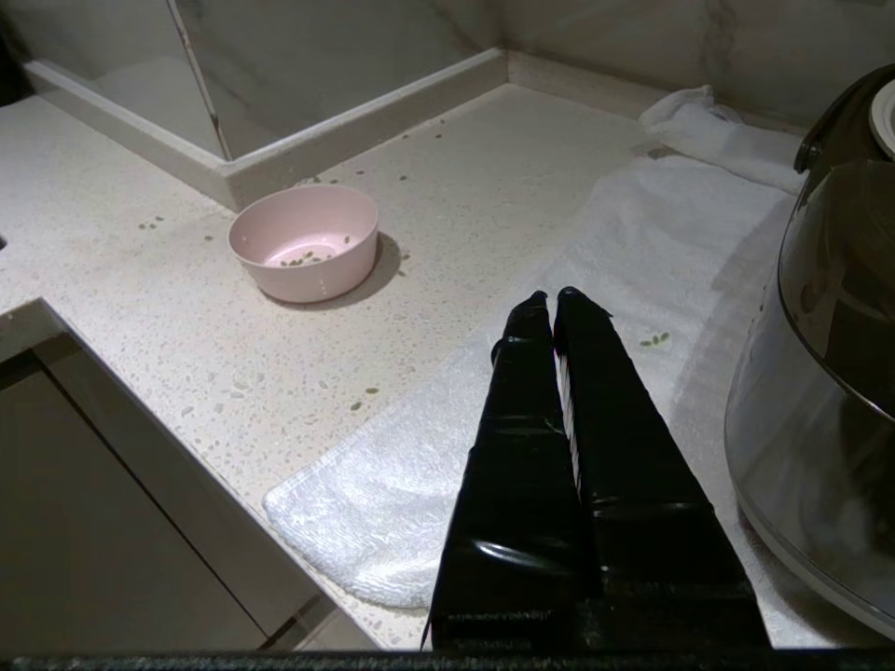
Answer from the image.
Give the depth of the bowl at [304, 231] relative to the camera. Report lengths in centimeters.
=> 53.2 centimeters
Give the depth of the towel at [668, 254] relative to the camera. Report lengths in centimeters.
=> 50.2 centimeters
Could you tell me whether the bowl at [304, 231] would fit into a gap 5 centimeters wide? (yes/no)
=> no
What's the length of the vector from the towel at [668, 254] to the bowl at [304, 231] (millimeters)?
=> 321 millimeters
